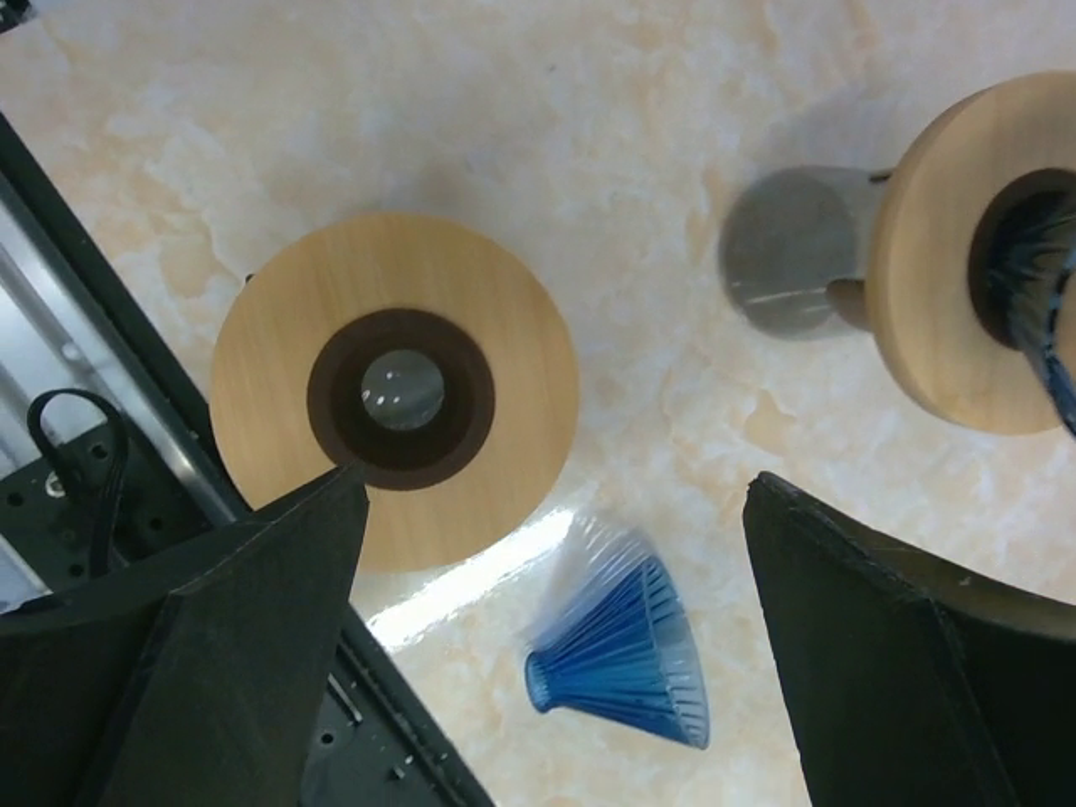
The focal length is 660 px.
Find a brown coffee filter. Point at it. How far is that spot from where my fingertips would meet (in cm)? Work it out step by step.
Where the fingertips would meet: at (550, 489), depth ≈ 14.9 cm
Brown coffee filter: at (379, 284), depth ≈ 20.7 cm
Forward = object depth - fingertip depth = 20.7 - 14.9 = 5.8 cm
Right of the fingertips ≈ -5.4 cm
Down from the fingertips ≈ -5.7 cm
Straight-line distance = √(forward² + right² + down²) = √(5.8² + (-5.4)² + (-5.7)²) = 9.8 cm
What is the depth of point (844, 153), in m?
0.348
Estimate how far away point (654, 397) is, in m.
0.352
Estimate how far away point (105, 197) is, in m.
0.278
